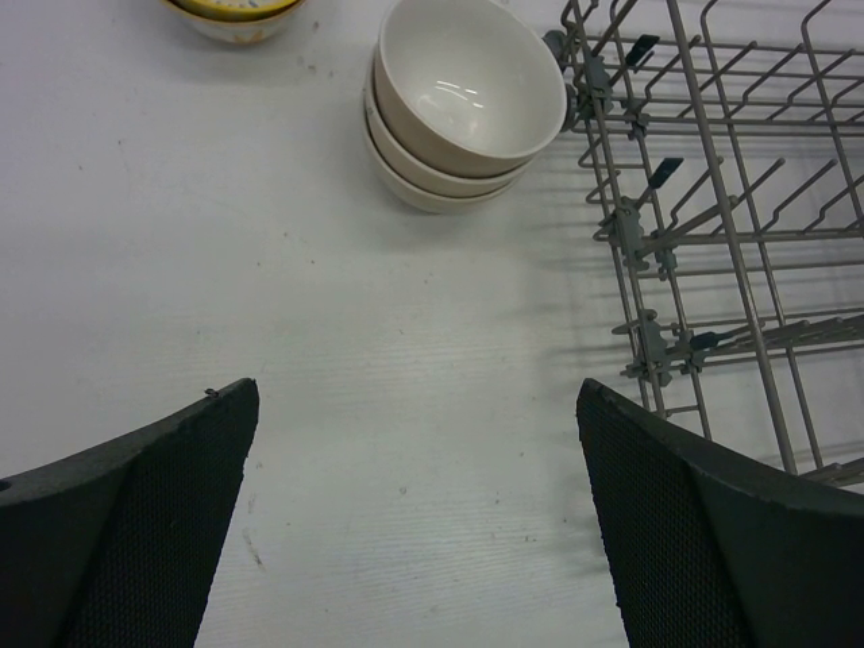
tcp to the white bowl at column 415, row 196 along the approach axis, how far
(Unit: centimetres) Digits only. 20.4
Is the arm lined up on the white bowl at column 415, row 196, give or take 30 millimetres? No.
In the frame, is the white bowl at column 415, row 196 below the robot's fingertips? No.
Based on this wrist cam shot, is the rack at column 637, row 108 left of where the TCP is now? No.
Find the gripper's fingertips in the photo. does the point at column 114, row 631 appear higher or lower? Lower.
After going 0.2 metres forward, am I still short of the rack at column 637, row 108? Yes.
